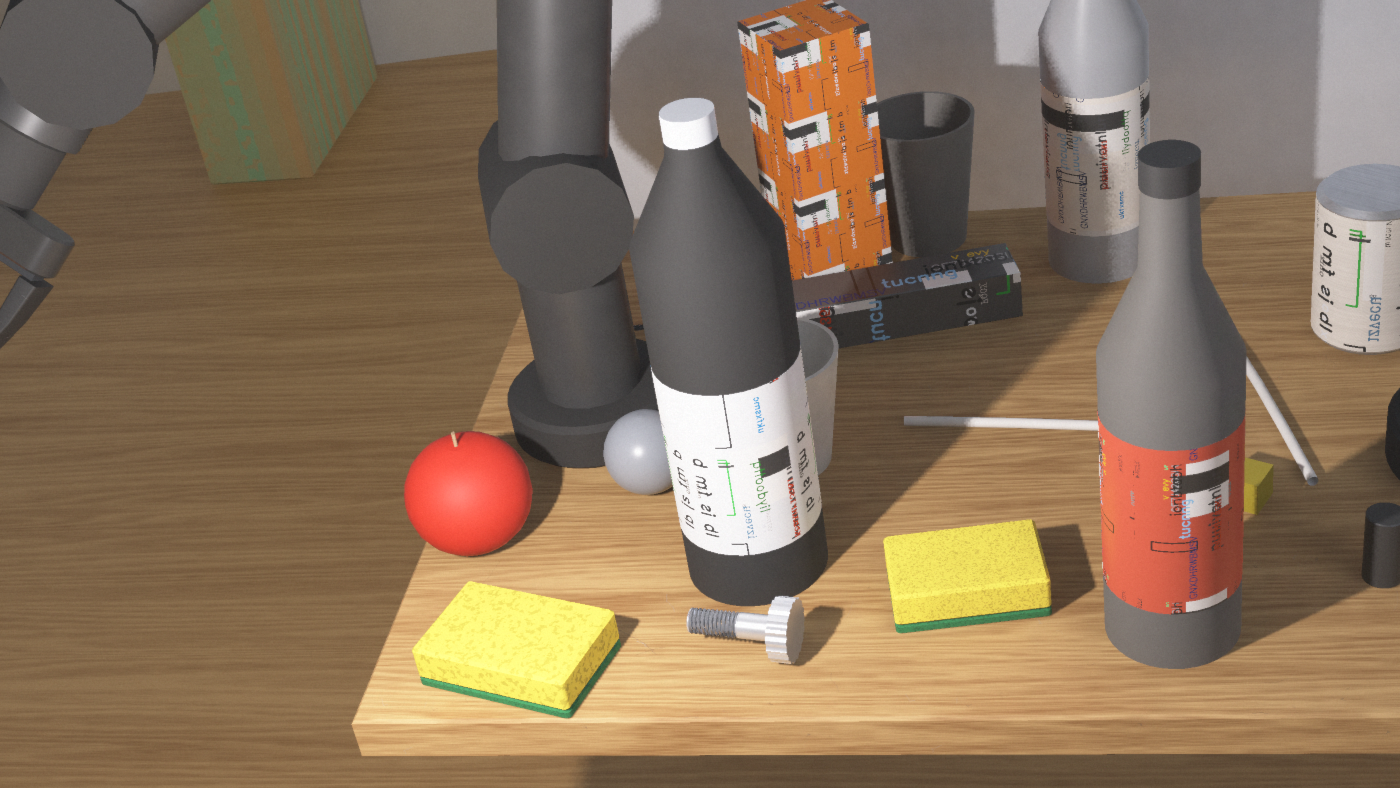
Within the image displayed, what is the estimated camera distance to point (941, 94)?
146.3 centimetres

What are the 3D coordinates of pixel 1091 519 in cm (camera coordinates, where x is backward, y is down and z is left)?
(-117.6, 7.8, -24.3)

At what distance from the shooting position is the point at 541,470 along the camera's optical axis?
51.36 inches

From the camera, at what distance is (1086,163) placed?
4.433 ft

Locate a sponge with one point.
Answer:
[967, 576]

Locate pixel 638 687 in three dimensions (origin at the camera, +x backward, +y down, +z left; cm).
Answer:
(-110.7, 17.1, 3.6)

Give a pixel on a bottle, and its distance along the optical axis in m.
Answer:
[1171,436], 0.970 m

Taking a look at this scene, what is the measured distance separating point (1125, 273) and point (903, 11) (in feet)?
1.117

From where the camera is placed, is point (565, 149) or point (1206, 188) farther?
point (1206, 188)

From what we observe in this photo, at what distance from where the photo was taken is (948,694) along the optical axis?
1.065 metres

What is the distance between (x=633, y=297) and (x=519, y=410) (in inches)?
8.26

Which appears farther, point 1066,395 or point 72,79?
point 1066,395

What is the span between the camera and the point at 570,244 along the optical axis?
1.211 meters

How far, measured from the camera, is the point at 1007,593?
1096mm

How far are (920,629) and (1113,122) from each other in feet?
1.402

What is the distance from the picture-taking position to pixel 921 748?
1.066 meters

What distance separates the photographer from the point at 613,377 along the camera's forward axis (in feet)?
4.235

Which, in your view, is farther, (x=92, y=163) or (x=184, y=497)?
(x=92, y=163)

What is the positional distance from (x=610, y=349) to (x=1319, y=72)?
0.694 meters
